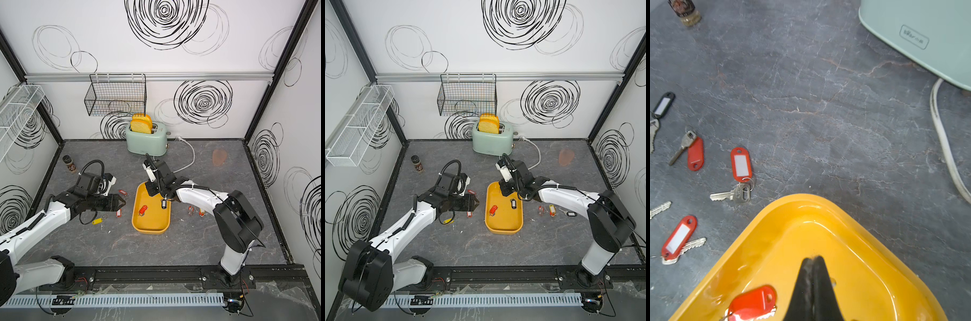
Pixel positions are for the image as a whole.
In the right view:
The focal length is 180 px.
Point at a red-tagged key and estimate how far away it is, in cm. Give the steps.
Position in the image: (752, 303)
Opposite edges: (729, 306), (776, 300)
Span in pixels = √((776 - 729)² + (306 - 300)²) = 47 px
Real span ≈ 4.9 cm
Distance = focal length × real span / span in pixels = 180 × 4.9 / 47 = 18.8 cm
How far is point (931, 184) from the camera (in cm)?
20.5
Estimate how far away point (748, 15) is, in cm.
34.6
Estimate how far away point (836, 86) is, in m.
0.27
